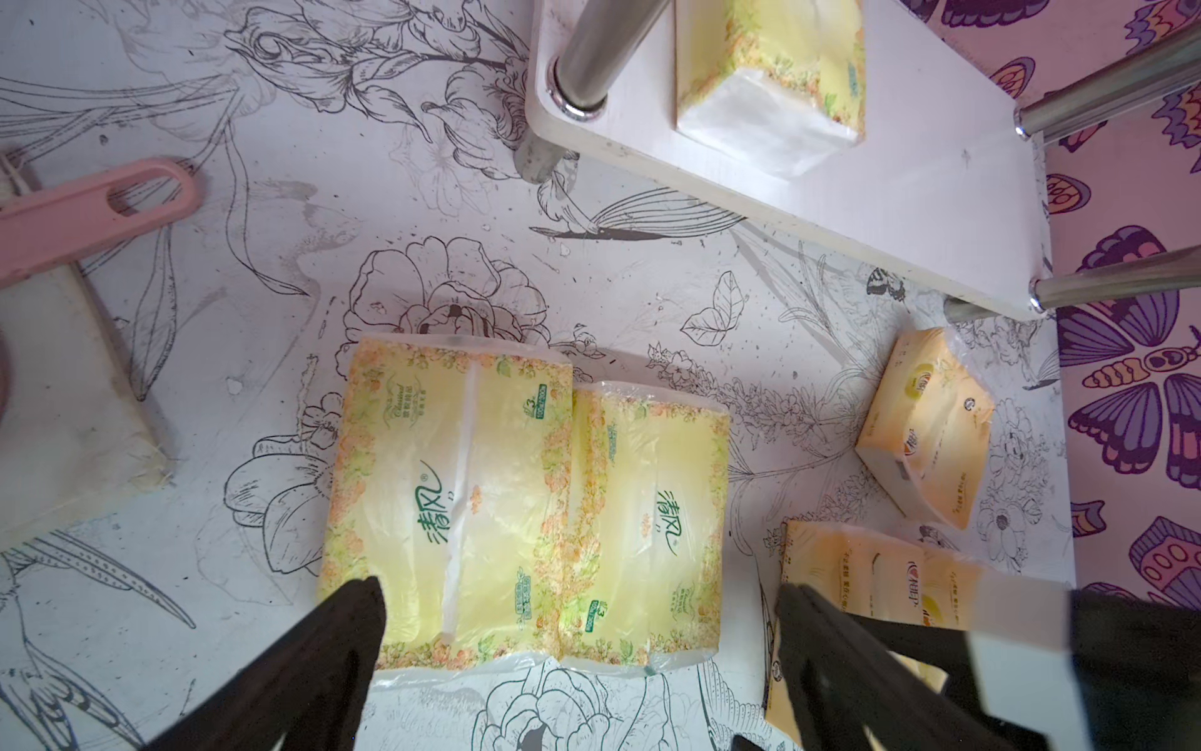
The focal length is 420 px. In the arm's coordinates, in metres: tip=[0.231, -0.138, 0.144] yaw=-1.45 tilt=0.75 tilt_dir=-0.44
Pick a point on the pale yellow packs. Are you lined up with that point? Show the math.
Pale yellow packs: pixel (449, 495)
Spot straight below the gripper: (484, 528)
Error right in the image ≈ -0.016 m
Error up in the image ≈ 0.013 m
Image right, in the arm's axes = (cos(yaw), sin(yaw)) = (cos(-1.45), sin(-1.45)) = (0.121, -0.993)
Image up, in the arm's axes = (-sin(yaw), cos(yaw)) = (0.993, 0.121)
Move = error right × image right + error up × image up = -0.016 × (0.121, -0.993) + 0.013 × (0.993, 0.121) = (0.011, 0.017) m
Target = tip + move = (0.231, -0.138) + (0.011, 0.017) = (0.242, -0.121) m
Distance to move = √(0.011² + 0.017²) = 0.02025 m
Lined up (within 0.02 m)? 0.02025 ≥ 0.02, so no
